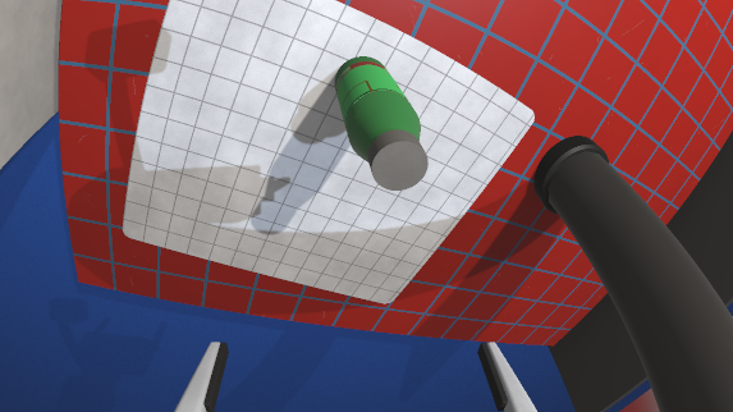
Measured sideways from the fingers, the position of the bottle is 0.7 in right.
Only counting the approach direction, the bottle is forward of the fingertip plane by 4.5 in.
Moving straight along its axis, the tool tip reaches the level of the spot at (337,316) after 11.0 in.
